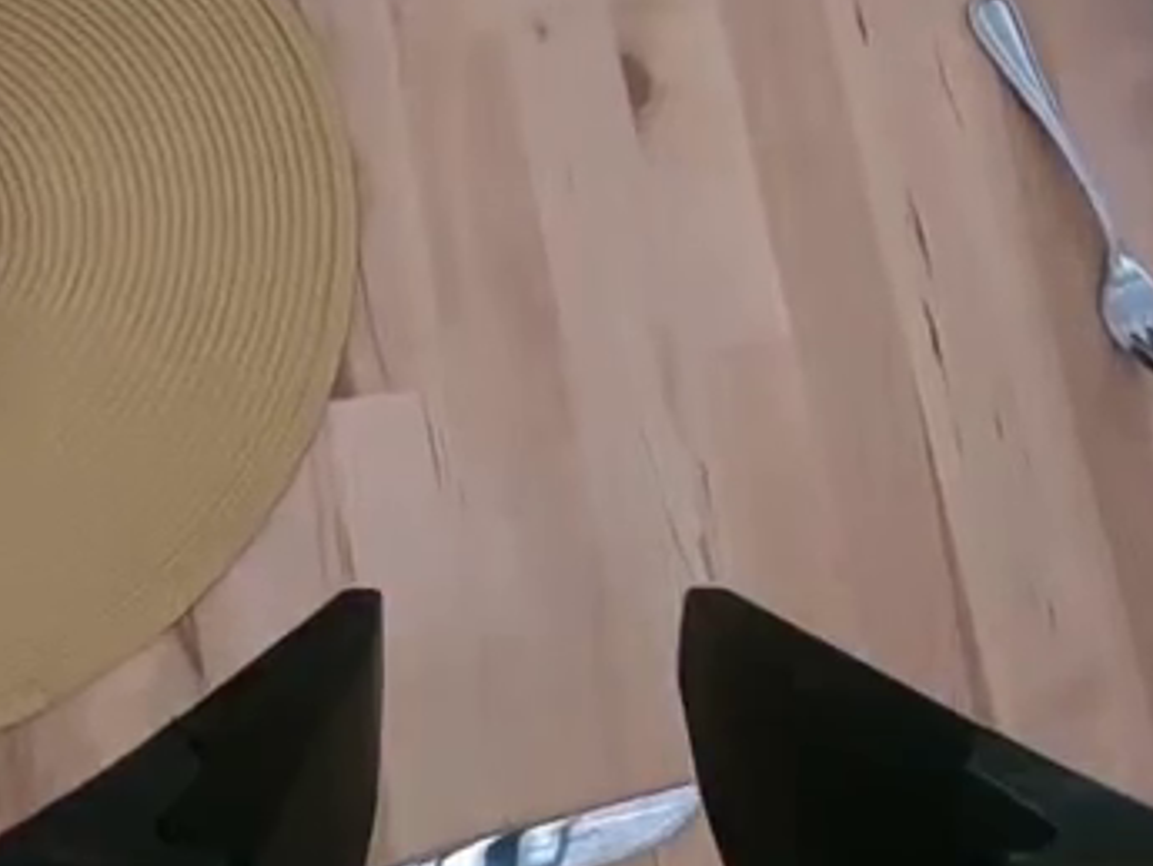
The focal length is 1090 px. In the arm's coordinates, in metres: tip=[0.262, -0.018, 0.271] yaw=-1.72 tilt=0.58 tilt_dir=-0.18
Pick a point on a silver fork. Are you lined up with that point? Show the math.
Silver fork: pixel (1144, 322)
Spot straight below the gripper: (445, 669)
Gap right in the image ≈ 0.269 m
Gap up in the image ≈ 0.132 m
Image right, in the arm's axes = (cos(yaw), sin(yaw)) = (cos(-1.72), sin(-1.72)) = (-0.149, -0.989)
Image up, in the arm's axes = (-sin(yaw), cos(yaw)) = (0.989, -0.149)
Move = gap right * image right + gap up * image up = 0.269 * (-0.149, -0.989) + 0.132 * (0.989, -0.149) = (0.090, -0.286) m
Target = tip + move = (0.262, -0.018) + (0.090, -0.286) = (0.352, -0.304) m
Distance to move = sqrt(0.090^2 + (-0.286)^2) = 0.300 m
Lined up (within 0.02 m)? 0.300 >= 0.02, so no
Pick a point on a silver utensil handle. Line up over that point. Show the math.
Silver utensil handle: pixel (997, 18)
Spot straight below the gripper: (445, 669)
Gap right in the image ≈ 0.224 m
Gap up in the image ≈ 0.259 m
Image right, in the arm's axes = (cos(yaw), sin(yaw)) = (cos(-1.72), sin(-1.72)) = (-0.149, -0.989)
Image up, in the arm's axes = (-sin(yaw), cos(yaw)) = (0.989, -0.149)
Move = gap right * image right + gap up * image up = 0.224 * (-0.149, -0.989) + 0.259 * (0.989, -0.149) = (0.223, -0.260) m
Target = tip + move = (0.262, -0.018) + (0.223, -0.260) = (0.485, -0.278) m
Distance to move = sqrt(0.223^2 + (-0.260)^2) = 0.343 m
Lined up before moving (within 0.02 m)? 0.343 >= 0.02, so no
